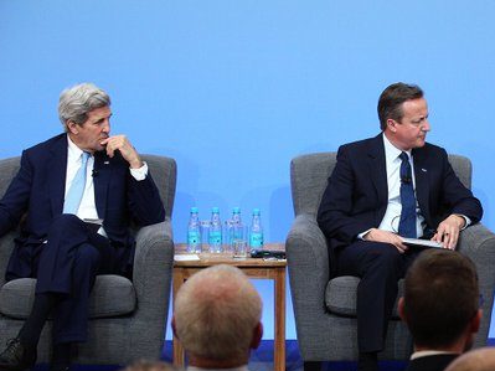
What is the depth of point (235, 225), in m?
10.772
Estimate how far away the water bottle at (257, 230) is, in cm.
1075.0
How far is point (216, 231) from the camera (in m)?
10.589
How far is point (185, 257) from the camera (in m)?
9.815
